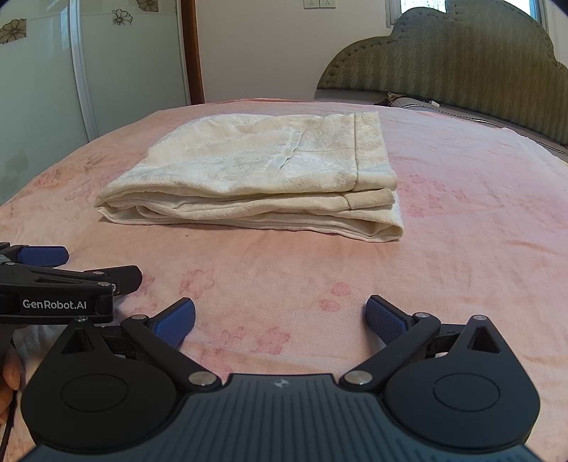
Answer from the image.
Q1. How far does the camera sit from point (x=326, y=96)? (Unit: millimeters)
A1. 1284 millimeters, roughly.

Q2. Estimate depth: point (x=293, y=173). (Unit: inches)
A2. Roughly 8.3 inches.

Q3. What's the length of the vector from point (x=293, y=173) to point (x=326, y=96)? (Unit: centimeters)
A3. roughly 130.3 centimeters

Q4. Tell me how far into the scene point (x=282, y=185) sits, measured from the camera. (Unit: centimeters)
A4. Roughly 19.2 centimeters.

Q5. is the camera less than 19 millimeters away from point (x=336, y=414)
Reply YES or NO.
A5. NO

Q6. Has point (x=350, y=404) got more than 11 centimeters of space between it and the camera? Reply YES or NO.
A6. NO

